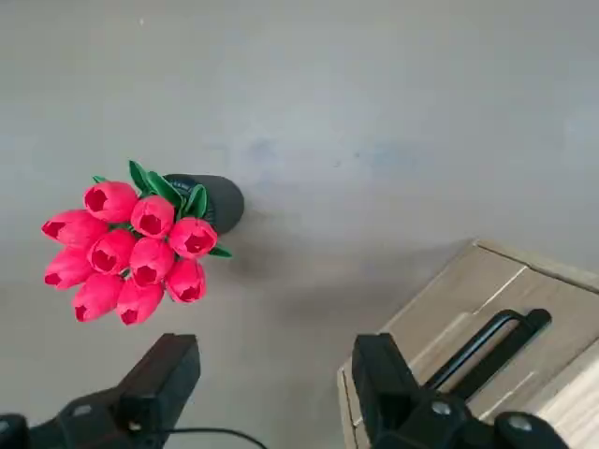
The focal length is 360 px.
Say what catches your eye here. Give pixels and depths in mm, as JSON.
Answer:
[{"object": "tulip", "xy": [131, 247], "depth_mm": 297}, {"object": "tabletop", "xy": [310, 75], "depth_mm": 580}, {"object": "vase", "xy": [222, 203], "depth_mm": 456}, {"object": "box", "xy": [463, 286], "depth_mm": 525}]

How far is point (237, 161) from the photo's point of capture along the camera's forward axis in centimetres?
59.9

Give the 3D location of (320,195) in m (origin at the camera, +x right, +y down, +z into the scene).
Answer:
(0.030, -0.056, 0.603)

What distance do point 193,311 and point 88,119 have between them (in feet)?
1.205

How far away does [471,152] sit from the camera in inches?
23.20

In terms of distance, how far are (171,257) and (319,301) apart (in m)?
0.374

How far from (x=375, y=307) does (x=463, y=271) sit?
0.157 m

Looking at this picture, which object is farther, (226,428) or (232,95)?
(226,428)

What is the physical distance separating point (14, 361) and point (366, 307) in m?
0.643

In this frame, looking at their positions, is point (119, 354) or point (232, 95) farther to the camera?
point (119, 354)

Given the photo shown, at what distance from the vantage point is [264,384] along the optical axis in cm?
64.7

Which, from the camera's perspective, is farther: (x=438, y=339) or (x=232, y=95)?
(x=232, y=95)

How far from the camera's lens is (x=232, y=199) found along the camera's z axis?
523 millimetres

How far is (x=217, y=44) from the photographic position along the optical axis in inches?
22.72

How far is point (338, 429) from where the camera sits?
655 millimetres

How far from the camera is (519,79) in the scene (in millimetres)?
573

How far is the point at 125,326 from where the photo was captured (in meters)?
0.639

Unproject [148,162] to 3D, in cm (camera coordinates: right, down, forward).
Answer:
(-25.7, -11.1, 60.3)
